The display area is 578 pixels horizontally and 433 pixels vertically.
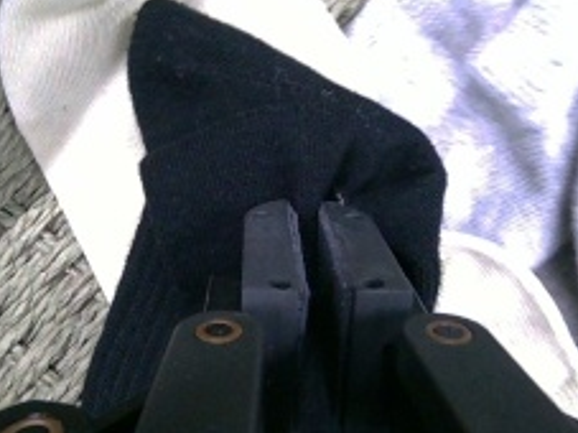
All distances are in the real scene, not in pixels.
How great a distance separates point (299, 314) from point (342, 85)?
0.147 feet

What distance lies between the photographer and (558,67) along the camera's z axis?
0.107 meters

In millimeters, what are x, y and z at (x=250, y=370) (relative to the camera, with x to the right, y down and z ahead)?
(-5, 19, 68)

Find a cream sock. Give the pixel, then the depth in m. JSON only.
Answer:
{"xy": [72, 59], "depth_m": 0.124}

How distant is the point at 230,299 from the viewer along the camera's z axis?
9.4cm

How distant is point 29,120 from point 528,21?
107 millimetres

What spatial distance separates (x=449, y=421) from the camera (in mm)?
62

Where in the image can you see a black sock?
[263,161]

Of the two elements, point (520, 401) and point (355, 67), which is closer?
point (520, 401)

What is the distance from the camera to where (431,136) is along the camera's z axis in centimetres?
12.9

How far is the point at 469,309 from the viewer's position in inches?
4.83

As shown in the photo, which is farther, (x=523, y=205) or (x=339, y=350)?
(x=523, y=205)

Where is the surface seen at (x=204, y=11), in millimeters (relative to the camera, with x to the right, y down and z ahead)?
(-16, -39, 108)

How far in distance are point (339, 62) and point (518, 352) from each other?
75 millimetres

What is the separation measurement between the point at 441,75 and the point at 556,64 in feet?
0.088

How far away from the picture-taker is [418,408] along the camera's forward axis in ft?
0.230

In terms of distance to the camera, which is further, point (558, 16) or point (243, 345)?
point (558, 16)

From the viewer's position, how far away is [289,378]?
0.283 ft

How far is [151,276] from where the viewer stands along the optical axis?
0.113 meters
